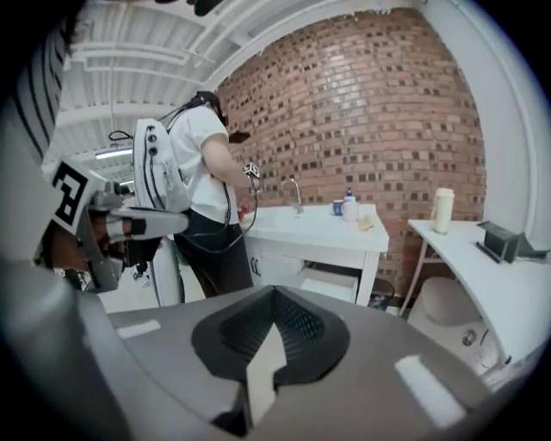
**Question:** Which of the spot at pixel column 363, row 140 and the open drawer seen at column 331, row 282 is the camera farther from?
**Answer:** the spot at pixel column 363, row 140

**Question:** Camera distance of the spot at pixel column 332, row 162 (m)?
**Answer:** approximately 0.824m

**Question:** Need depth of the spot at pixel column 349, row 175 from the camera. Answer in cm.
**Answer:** approximately 78.9cm

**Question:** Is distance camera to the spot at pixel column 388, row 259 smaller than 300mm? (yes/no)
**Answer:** no

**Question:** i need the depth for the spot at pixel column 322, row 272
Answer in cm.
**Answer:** approximately 57.5cm

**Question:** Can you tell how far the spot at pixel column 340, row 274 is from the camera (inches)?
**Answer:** approximately 21.1in

